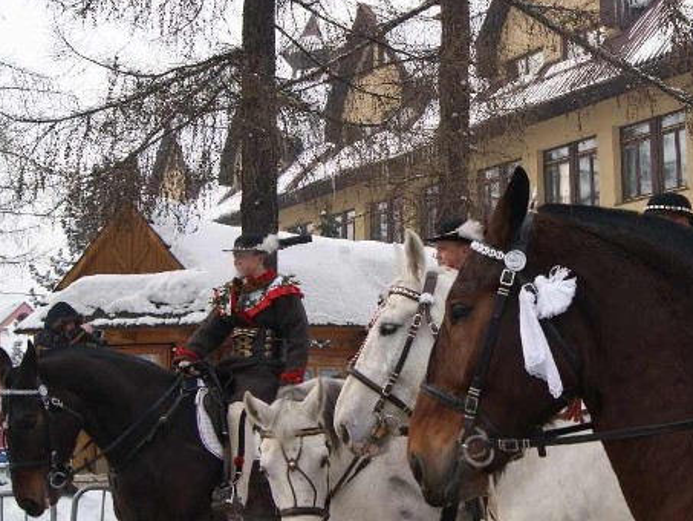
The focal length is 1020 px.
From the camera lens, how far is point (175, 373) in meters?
7.20

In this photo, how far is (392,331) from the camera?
5.04m

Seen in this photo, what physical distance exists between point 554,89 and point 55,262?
1739 cm

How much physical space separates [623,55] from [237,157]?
448cm

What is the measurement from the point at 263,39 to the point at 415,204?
2.31 metres

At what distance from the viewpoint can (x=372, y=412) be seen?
4.89 meters

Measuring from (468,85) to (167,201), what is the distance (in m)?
3.31

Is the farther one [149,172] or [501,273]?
[149,172]

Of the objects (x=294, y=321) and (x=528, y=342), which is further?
(x=294, y=321)

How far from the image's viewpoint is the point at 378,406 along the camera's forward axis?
4883mm

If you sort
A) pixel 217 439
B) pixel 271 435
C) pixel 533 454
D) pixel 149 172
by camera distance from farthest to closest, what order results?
pixel 149 172, pixel 217 439, pixel 271 435, pixel 533 454

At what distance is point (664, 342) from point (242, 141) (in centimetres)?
762

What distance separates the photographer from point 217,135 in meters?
10.3

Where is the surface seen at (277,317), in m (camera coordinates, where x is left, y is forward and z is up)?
(0.48, 7.30, -0.40)

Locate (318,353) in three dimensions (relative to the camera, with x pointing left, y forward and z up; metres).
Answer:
(0.38, 14.61, -1.31)

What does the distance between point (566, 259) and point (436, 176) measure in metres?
7.54

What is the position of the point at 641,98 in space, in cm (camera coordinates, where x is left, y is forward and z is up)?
(-341, 1154, 186)

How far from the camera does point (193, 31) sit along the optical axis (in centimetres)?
1066

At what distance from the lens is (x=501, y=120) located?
10.6 meters

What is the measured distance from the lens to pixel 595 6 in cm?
1172

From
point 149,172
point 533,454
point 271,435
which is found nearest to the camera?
point 533,454

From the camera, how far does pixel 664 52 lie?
36.7ft

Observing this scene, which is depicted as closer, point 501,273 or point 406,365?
point 501,273
